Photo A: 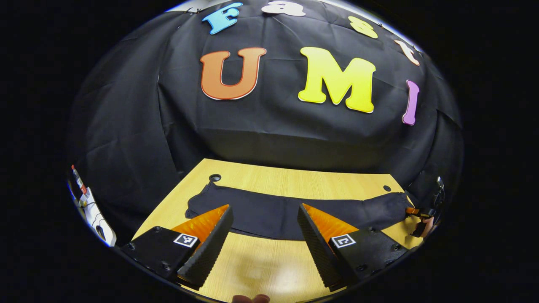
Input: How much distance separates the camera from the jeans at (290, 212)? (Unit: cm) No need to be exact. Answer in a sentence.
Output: The camera's distance to the jeans at (290, 212) comes out to 38 centimetres.
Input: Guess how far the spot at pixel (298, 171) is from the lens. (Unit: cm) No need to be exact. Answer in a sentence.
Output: The camera is separated from the spot at pixel (298, 171) by 62 centimetres.
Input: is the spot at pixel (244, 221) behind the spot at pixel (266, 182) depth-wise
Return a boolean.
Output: False
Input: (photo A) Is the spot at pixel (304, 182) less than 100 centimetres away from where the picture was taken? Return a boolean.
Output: True
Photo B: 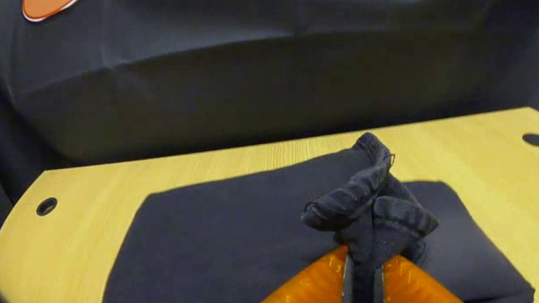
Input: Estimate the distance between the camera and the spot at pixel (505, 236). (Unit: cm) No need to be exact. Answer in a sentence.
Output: Seen from the camera, the spot at pixel (505, 236) lies at a depth of 20 centimetres.
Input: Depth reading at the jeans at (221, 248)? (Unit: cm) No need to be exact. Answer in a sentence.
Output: In this image, the depth of the jeans at (221, 248) is roughly 23 centimetres.
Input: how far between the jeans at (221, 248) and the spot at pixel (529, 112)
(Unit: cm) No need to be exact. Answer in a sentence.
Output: The straight-line distance between the jeans at (221, 248) and the spot at pixel (529, 112) is 65 centimetres.
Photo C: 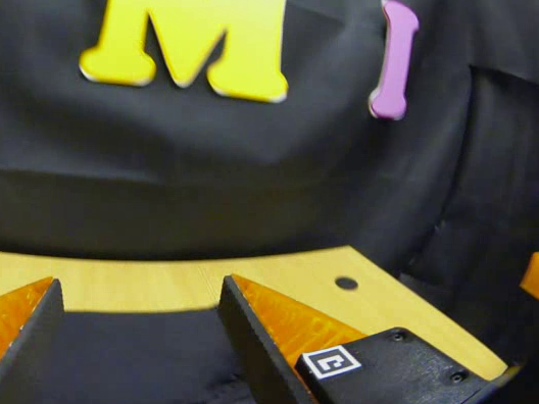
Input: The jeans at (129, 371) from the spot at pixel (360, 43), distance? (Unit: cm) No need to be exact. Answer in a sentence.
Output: The spot at pixel (360, 43) lies at a distance from the jeans at (129, 371) of about 73 centimetres.
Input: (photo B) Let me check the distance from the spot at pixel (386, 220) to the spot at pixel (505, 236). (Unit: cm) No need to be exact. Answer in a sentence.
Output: A string stretched from the spot at pixel (386, 220) to the spot at pixel (505, 236) would measure 19 centimetres.
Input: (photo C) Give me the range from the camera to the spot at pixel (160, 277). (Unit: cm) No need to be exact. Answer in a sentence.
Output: The spot at pixel (160, 277) appears at a camera distance of 52 centimetres.
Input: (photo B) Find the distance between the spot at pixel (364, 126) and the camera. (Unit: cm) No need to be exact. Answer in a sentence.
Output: The camera's distance to the spot at pixel (364, 126) comes out to 43 centimetres.
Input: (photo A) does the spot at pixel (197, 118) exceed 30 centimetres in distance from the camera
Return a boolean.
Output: True
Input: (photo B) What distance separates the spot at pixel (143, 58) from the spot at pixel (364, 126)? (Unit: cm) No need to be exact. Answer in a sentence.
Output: In the real scene, the spot at pixel (143, 58) and the spot at pixel (364, 126) are separated by 37 centimetres, point to point.
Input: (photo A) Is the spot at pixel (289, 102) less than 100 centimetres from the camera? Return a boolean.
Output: True
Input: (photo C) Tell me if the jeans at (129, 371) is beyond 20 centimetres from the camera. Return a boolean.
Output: True
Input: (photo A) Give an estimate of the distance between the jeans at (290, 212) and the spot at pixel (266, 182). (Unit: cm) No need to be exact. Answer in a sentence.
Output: Measured point to point, the jeans at (290, 212) and the spot at pixel (266, 182) are 19 centimetres apart.
